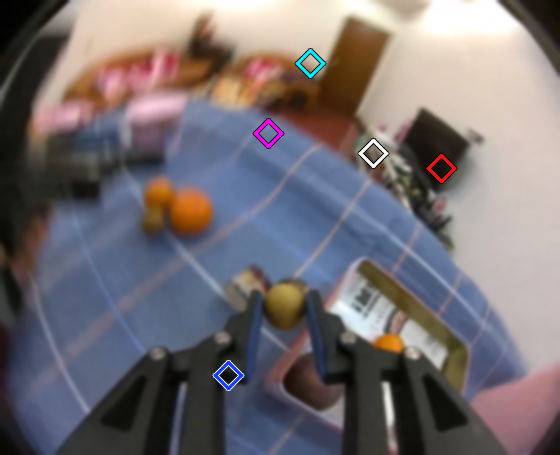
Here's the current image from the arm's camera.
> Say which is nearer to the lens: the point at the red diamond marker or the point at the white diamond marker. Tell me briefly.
The point at the red diamond marker, by the look of it.
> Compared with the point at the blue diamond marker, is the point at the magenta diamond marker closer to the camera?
Nope
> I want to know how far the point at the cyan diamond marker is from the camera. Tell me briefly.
2886 mm.
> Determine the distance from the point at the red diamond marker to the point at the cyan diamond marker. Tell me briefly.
Approximately 3299 mm.
